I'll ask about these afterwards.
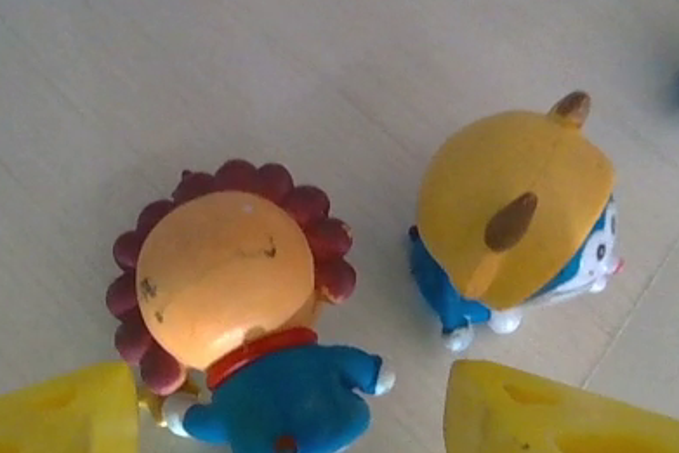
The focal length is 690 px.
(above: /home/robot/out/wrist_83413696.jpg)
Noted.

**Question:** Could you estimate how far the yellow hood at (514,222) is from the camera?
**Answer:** 8.7 cm, roughly.

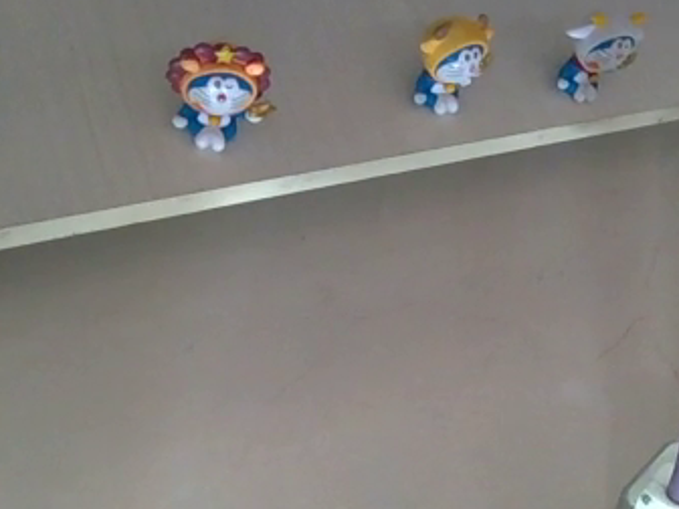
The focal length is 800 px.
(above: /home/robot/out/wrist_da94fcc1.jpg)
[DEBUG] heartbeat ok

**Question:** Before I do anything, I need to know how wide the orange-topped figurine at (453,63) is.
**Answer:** Approximately 2.6 cm.

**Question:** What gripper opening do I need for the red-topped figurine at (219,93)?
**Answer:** Best guess: 3.2 cm.

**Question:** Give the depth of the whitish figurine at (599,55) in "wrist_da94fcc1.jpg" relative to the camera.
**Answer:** 37.3 cm or so.

